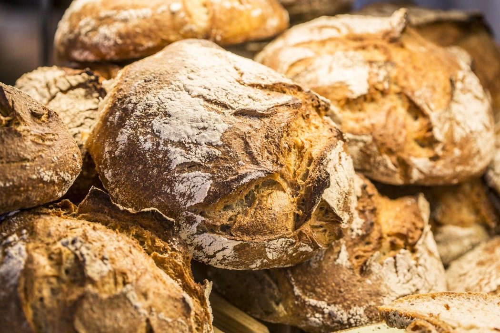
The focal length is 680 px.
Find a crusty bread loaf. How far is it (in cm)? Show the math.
Position in the image: (225, 155)
Opposite edges: (111, 91), (347, 223)
Size in pixels = √((347 - 111)² + (223 - 91)²) = 270 px
Real size ≈ 23.5 cm
Distance = focal length × real size / size in pixels = 680 × 23.5 / 270 = 59.2 cm
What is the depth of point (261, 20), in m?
0.78
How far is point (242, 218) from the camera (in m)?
0.58
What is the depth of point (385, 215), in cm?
70.4
